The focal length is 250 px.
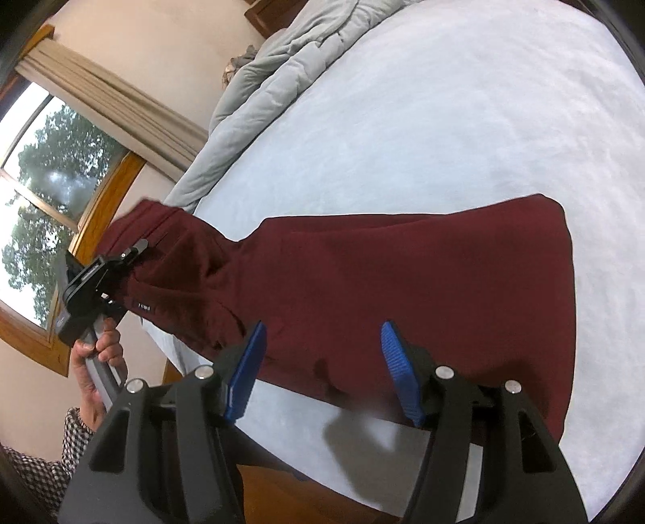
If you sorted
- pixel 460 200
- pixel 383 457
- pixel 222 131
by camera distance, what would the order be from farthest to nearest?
pixel 222 131, pixel 460 200, pixel 383 457

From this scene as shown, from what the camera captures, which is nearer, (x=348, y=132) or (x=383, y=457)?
(x=383, y=457)

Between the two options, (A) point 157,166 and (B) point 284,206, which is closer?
(B) point 284,206

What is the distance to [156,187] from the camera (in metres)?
1.192

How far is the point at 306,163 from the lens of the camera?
431 mm

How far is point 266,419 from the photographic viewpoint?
0.230m

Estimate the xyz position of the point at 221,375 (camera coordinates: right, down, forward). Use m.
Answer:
(-0.037, 0.040, 0.077)

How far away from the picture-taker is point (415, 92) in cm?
33.3

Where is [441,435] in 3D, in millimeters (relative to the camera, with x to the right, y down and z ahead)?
(32, 47, 50)

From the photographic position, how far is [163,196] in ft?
4.038

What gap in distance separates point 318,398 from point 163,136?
1.572 m

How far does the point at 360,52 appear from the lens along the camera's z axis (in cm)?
61.4

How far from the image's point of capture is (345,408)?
0.606ft

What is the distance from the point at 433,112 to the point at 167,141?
1.465 meters

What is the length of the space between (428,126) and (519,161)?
0.468ft

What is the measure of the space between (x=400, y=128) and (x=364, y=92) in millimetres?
231

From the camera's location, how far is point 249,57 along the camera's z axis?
133.9 cm
